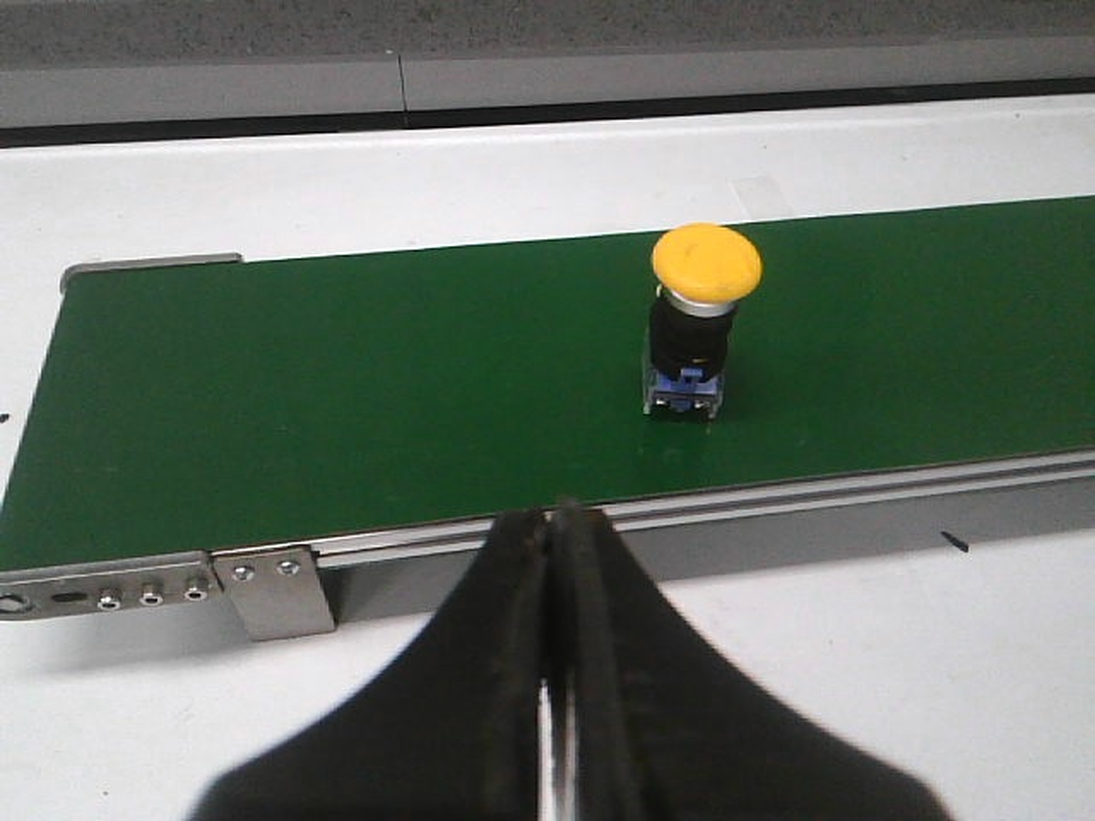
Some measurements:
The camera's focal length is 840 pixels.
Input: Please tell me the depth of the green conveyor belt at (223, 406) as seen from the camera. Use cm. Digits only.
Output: 33.7
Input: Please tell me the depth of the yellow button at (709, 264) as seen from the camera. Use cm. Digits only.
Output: 28.3
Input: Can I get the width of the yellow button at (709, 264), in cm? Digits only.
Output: 3.6
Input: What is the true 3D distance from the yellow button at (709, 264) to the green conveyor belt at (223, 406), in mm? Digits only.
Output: 198
